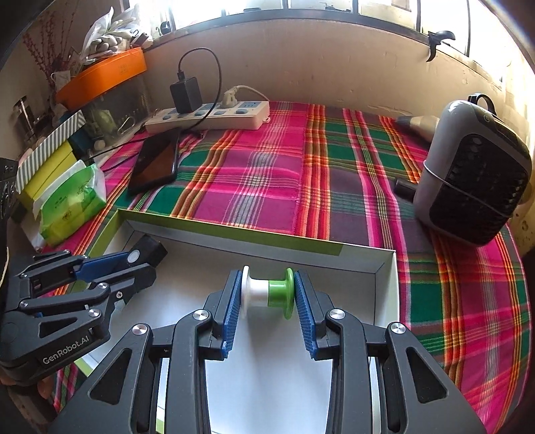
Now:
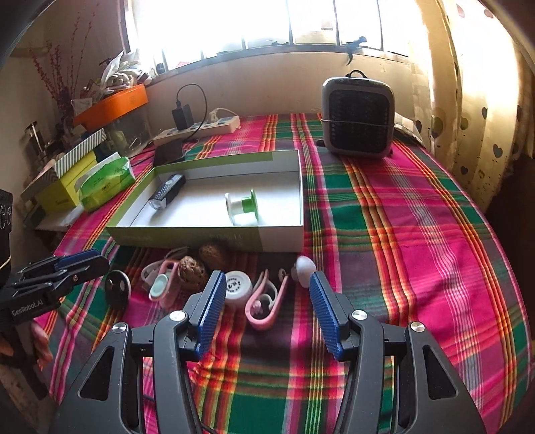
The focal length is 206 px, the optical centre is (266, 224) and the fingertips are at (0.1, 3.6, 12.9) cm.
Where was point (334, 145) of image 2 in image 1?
[432, 218]
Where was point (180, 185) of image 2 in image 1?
[158, 260]
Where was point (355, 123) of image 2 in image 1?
[475, 198]
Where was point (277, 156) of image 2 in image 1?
[347, 253]
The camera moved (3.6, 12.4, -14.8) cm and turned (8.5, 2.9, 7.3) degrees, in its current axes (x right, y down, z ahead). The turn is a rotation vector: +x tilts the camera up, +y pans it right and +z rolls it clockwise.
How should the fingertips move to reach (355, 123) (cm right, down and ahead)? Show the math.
Same point in image 1: (475, 198)
Lens distortion: too large to triangulate
Estimated depth ≈ 26.2 cm
Right of the camera ≈ 13.5 cm
Down from the camera ≈ -15.2 cm
Offset = (right, down, depth) − fingertips = (13.5, -15.2, 26.2) − (0.1, 3.6, 12.9) = (13.4, -18.8, 13.3) cm
Is that point where the fingertips would close? no
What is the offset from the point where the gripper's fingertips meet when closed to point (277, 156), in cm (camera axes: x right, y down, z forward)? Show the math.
Same point in image 1: (347, 253)
Lens distortion: small
Corrected for the turn = (347, 253) rotated by (-8.5, -2.9, -7.3) degrees = (342, 274)
Disparity in y = 274 − 156 = 118 px
Pixels from centre = 274 − 224 = 50 px
Depth = (focal length × move down − pixels from centre × move ahead) ÷ disparity = (206 × 12.4 − 50 × (-14.8)) ÷ 118 = (2554.4 − (-740)) ÷ 118 = 3294.4 ÷ 118 = 27.9 cm
Right of the camera ≈ 1.5 cm
Down from the camera ≈ -9.5 cm
Offset = (right, down, depth) − fingertips = (1.5, -9.5, 27.9) − (0.1, 3.6, 12.9) = (1.4, -13.1, 15.0) cm
Is that point where the fingertips would close? no
